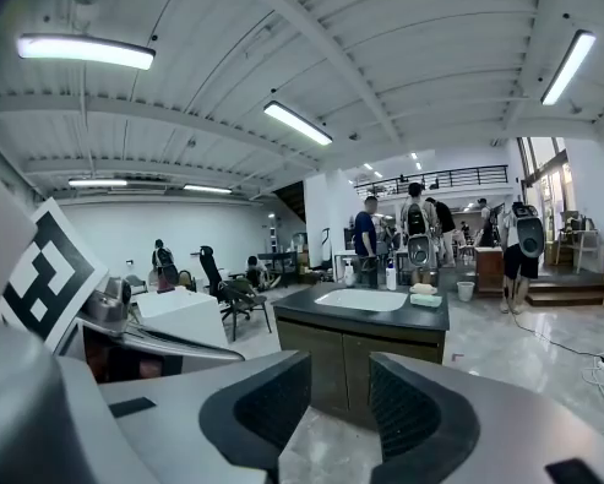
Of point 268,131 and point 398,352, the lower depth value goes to point 398,352.
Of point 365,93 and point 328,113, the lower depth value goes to point 365,93.
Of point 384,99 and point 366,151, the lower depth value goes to point 384,99.
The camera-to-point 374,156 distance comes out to 3.30 m.
